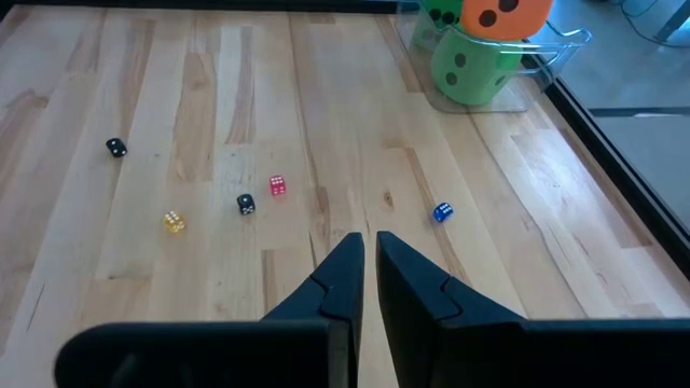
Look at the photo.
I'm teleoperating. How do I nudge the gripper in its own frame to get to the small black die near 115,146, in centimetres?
23.3 left, 2.1 down, 24.0 forward
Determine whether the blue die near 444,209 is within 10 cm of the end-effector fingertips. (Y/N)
N
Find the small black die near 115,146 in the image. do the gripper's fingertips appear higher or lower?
lower
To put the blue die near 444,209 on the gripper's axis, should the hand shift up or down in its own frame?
down
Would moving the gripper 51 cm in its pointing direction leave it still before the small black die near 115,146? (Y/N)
N
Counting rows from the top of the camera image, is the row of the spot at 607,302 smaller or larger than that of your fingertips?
larger
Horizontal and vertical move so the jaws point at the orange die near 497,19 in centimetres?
15.0 right, 9.7 up
